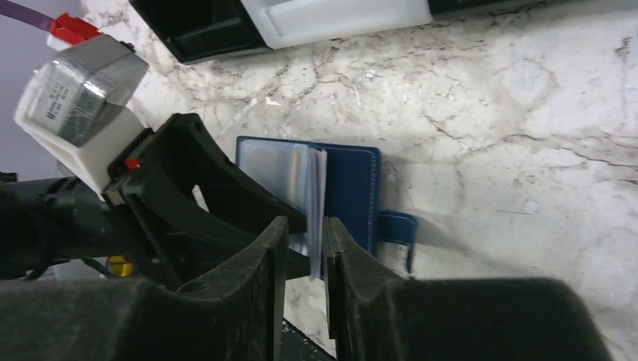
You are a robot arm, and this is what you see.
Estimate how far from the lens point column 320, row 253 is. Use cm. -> 24.3
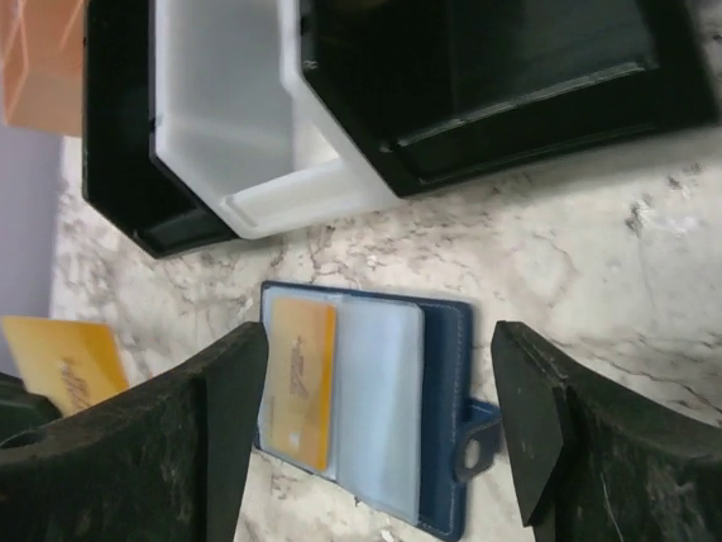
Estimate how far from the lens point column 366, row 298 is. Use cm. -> 26.8
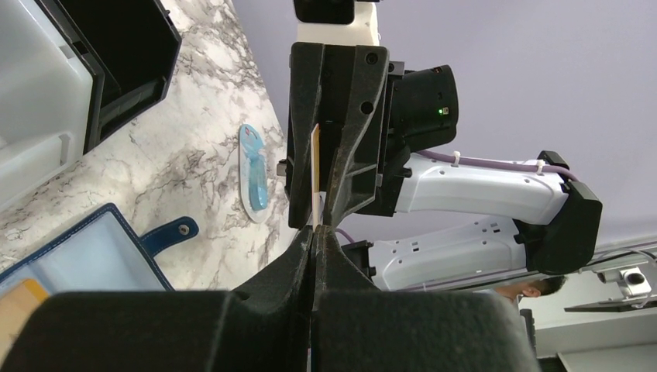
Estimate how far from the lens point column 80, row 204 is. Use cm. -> 25.1
